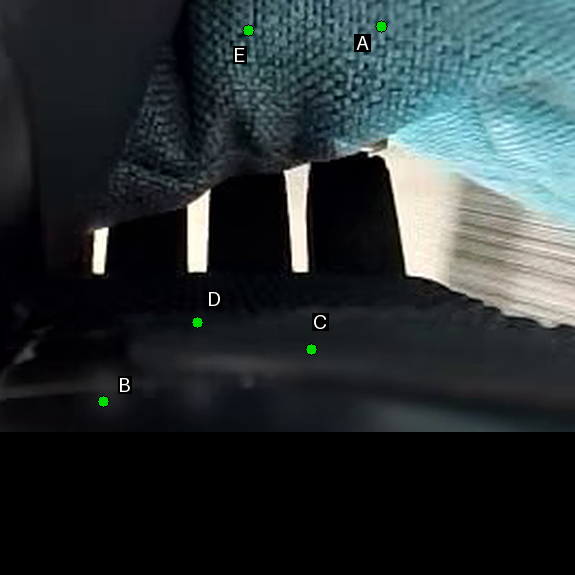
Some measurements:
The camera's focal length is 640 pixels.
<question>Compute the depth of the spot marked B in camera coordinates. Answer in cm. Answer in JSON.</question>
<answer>{"answer_cm": 5.6}</answer>
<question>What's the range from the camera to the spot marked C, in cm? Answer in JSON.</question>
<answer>{"answer_cm": 6.7}</answer>
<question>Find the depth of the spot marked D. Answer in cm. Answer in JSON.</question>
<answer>{"answer_cm": 7.1}</answer>
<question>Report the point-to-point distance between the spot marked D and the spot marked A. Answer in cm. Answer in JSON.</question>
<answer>{"answer_cm": 4.3}</answer>
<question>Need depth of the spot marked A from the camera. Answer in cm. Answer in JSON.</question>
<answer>{"answer_cm": 8.3}</answer>
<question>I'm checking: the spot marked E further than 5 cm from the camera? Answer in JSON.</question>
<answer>{"answer": true}</answer>
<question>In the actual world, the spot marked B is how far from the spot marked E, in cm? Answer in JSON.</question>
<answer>{"answer_cm": 5.0}</answer>
